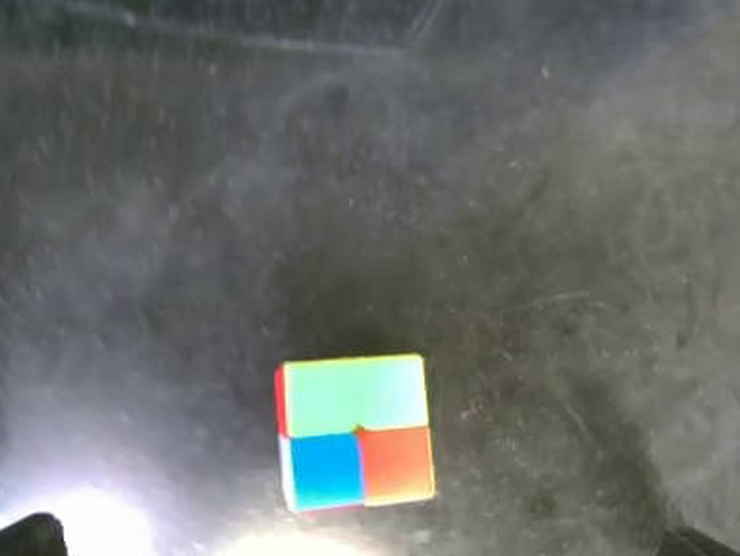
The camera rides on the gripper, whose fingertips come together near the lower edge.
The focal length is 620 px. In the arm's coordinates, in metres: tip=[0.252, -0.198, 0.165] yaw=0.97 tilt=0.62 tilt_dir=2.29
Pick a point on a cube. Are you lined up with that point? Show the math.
Cube: pixel (359, 432)
Going straight down, the gripper lands at: (306, 467)
Gap right in the image ~ 0.017 m
Gap up in the image ~ 0.012 m
Image right, in the arm's axes = (cos(yaw), sin(yaw)) = (cos(0.97), sin(0.97)) = (0.565, 0.825)
Image up, in the arm's axes = (-sin(yaw), cos(yaw)) = (-0.825, 0.565)
Move = gap right * image right + gap up * image up = 0.017 * (0.565, 0.825) + 0.012 * (-0.825, 0.565) = (0.000, 0.021) m
Target = tip + move = (0.252, -0.198) + (0.000, 0.021) = (0.252, -0.177) m
Distance to move = sqrt(0.000**2 + 0.021**2) = 0.021 m
Lined up (within 0.02 m)? 0.021 >= 0.02, so no
